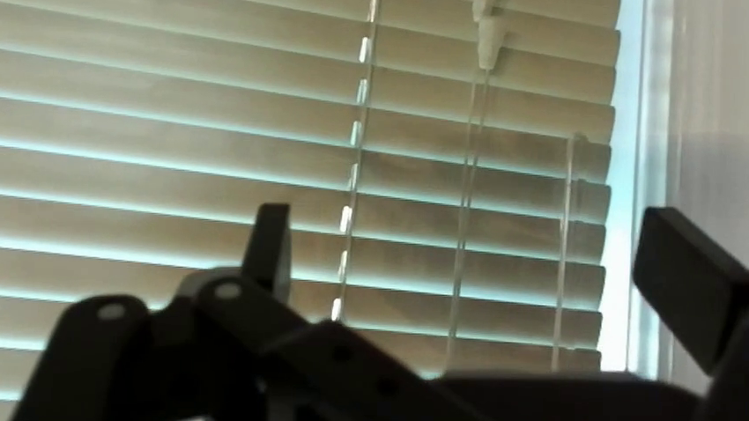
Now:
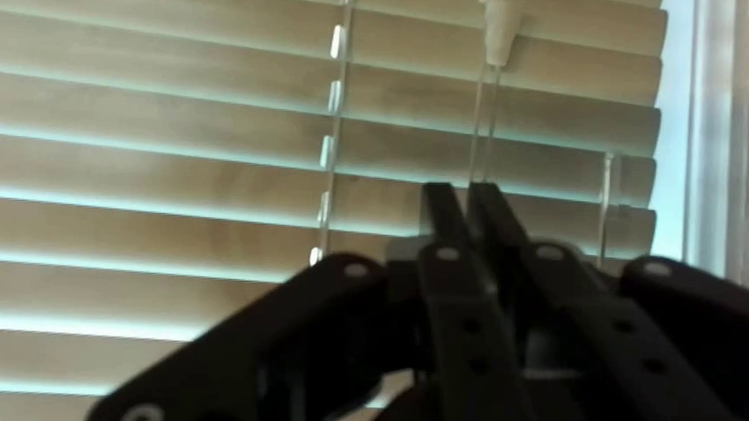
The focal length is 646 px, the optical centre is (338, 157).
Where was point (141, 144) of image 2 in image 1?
[217, 123]
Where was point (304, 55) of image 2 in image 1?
[339, 59]
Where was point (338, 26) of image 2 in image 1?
[365, 38]
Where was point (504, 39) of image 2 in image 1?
[492, 52]
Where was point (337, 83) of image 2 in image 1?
[364, 81]
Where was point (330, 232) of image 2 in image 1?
[357, 195]
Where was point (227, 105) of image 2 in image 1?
[281, 96]
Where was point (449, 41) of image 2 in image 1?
[450, 51]
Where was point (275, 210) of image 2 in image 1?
[316, 176]
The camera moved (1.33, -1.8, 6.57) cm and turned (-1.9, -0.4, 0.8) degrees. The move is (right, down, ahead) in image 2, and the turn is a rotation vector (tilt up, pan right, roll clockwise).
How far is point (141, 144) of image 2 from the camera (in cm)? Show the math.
Same point in image 1: (217, 123)
Lens distortion: small
With the camera's turn undone = (217, 123) rotated by (1.9, 0.4, -0.8) degrees = (221, 103)
Shift in x = 221 − 141 = 80 px
Pixels from centre = 221 − 338 = -117 px
Depth = (focal length × move right − pixels from centre × move ahead) / shift = (646 × 1.33 − (-117) × 6.57) / 80 = (859.18 − (-768.69)) / 80 = 1627.87 / 80 = 20.3 cm
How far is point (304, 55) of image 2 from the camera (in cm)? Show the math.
Same point in image 1: (339, 59)
Lens distortion: small
With the camera's turn undone = (339, 59) rotated by (1.9, 0.4, -0.8) degrees = (342, 37)
Shift in x = 342 − 304 = 38 px
Pixels from centre = 342 − 338 = 4 px
Depth = (focal length × move right − pixels from centre × move ahead) / shift = (646 × 1.33 − 4 × 6.57) / 38 = (859.18 − 26.28) / 38 = 832.9 / 38 = 21.9 cm
